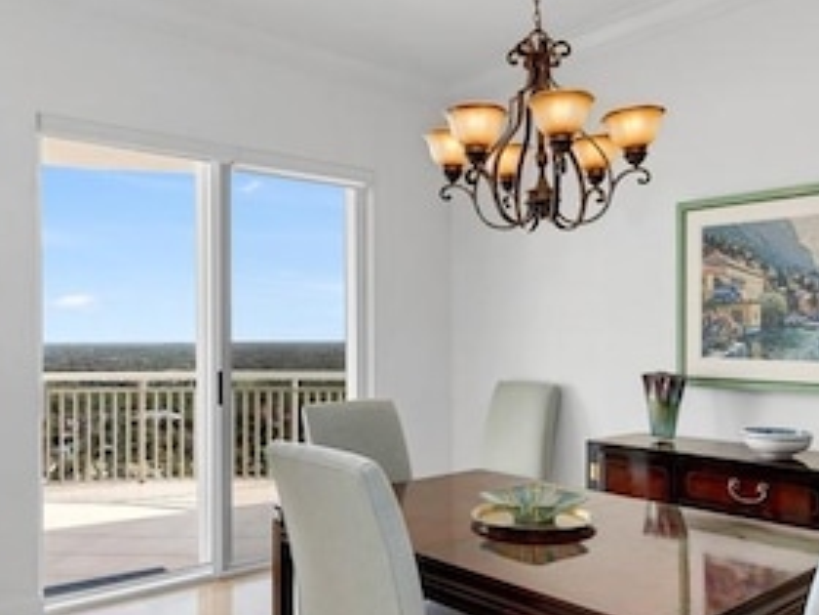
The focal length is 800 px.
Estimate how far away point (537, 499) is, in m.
2.35
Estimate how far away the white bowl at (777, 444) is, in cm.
308.2
